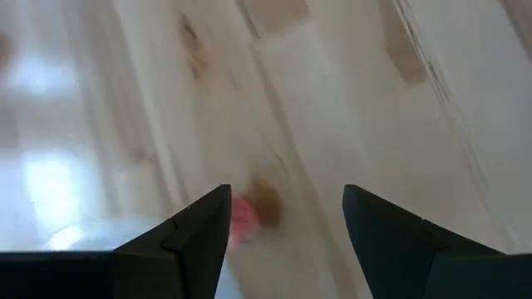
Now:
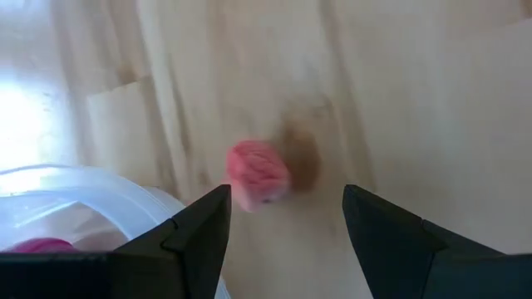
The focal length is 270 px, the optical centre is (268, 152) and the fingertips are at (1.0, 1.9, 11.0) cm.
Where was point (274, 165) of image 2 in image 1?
[248, 213]
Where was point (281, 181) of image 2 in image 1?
[254, 224]
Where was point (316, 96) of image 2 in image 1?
[271, 157]
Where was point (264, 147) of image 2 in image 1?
[240, 199]
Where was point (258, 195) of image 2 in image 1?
[239, 237]
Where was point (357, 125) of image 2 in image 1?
[303, 174]
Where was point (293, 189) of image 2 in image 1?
[264, 228]
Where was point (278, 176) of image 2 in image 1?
[252, 221]
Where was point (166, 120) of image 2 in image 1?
[170, 184]
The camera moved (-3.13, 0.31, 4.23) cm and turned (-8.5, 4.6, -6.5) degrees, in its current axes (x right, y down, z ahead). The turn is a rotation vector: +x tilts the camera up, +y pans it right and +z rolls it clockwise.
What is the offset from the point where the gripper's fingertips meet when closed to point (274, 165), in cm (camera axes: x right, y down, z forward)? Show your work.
Match in image 1: (248, 213)
Lens distortion: small
Corrected for the turn = (248, 213) rotated by (8.5, -4.6, 6.5) degrees = (222, 169)
Disparity in x = 222 - 274 = -52 px
Pixels from centre = 222 - 268 = -46 px
Depth = (focal length × move right - pixels from centre × move ahead) / disparity = (270 × (-3.13) - (-46) × 4.23) / (-52) = (-845.1 - (-194.58)) / (-52) = -650.52 / (-52) = 12.5 cm
Right of the camera = (x - centre x) × depth / focal length = (274 - 268) × 12.5 / 270 = 0.3 cm
Down from the camera = (y - centre y) × depth / focal length = (165 - 152) × 12.5 / 270 = 0.6 cm
From the fingertips = (right, down, depth) - fingertips = (0.3, 0.6, 12.5) - (1.0, 1.9, 11.0) = (-0.7, -1.3, 1.5) cm
If I closed now, would that point be between the fingertips? no
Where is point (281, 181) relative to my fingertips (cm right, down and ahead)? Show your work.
Match in image 1: (254, 224)
Lens distortion: small
Corrected for the turn = (254, 224) rotated by (8.5, -4.6, 6.5) degrees = (227, 180)
Disparity in x = 227 - 281 = -54 px
Pixels from centre = 227 - 268 = -41 px
Depth = (focal length × move right - pixels from centre × move ahead) / disparity = (270 × (-3.13) - (-41) × 4.23) / (-54) = (-845.1 - (-173.43)) / (-54) = -671.67 / (-54) = 12.4 cm
Right of the camera = (x - centre x) × depth / focal length = (281 - 268) × 12.4 / 270 = 0.6 cm
Down from the camera = (y - centre y) × depth / focal length = (181 - 152) × 12.4 / 270 = 1.3 cm
From the fingertips = (right, down, depth) - fingertips = (0.6, 1.3, 12.4) - (1.0, 1.9, 11.0) = (-0.4, -0.6, 1.4) cm
If I closed now, would that point be between the fingertips? no
